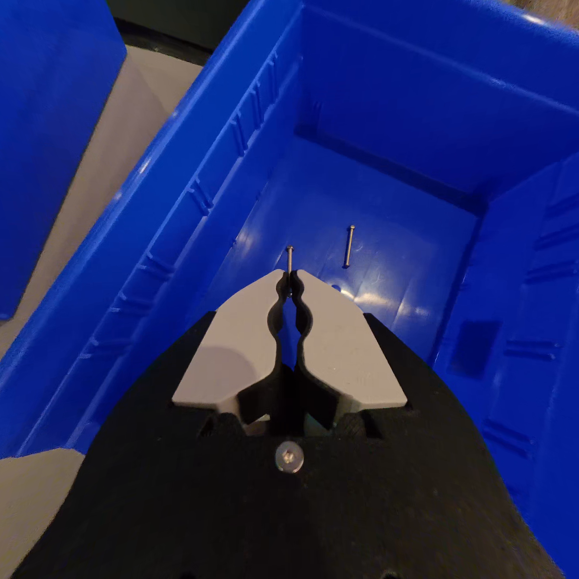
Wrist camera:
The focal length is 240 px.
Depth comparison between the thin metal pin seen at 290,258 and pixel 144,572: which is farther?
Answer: The thin metal pin seen at 290,258.
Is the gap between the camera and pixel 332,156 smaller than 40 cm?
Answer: Yes.
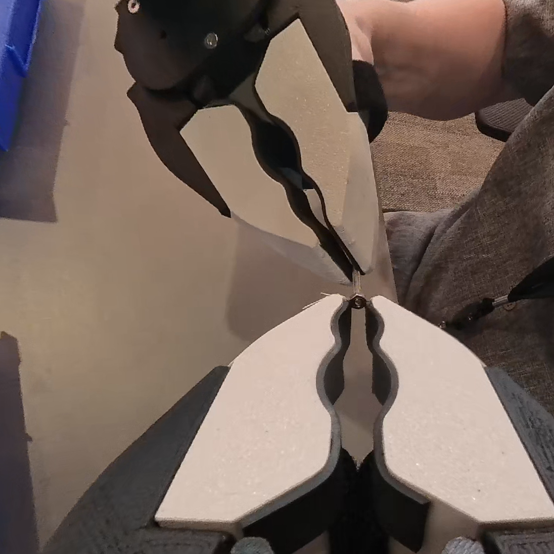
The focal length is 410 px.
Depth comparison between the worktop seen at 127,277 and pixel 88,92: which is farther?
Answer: Pixel 88,92.
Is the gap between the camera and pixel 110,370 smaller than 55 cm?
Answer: Yes.
